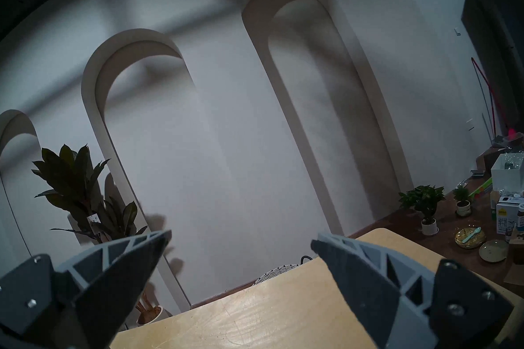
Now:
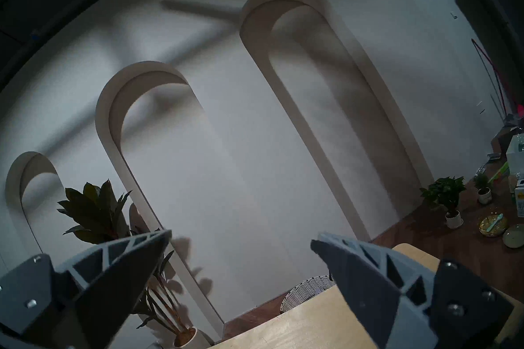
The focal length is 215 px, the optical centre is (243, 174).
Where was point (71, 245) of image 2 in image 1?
[43, 211]
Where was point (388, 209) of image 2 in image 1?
[365, 209]
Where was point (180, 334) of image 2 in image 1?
[145, 312]
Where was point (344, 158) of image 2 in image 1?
[328, 155]
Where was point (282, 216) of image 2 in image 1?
[261, 203]
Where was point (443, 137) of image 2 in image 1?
[428, 147]
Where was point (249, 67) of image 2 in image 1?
[247, 49]
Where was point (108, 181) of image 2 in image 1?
[86, 146]
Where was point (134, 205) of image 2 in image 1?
[111, 175]
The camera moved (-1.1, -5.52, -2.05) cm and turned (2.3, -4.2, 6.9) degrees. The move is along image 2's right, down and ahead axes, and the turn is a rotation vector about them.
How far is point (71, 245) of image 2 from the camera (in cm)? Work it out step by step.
Match in image 1: (43, 211)
Lens distortion: too large to triangulate
Depth by eye ~ 173.8 cm
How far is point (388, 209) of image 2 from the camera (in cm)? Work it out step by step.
Match in image 1: (365, 209)
Lens distortion: too large to triangulate
Depth by eye ~ 170.0 cm
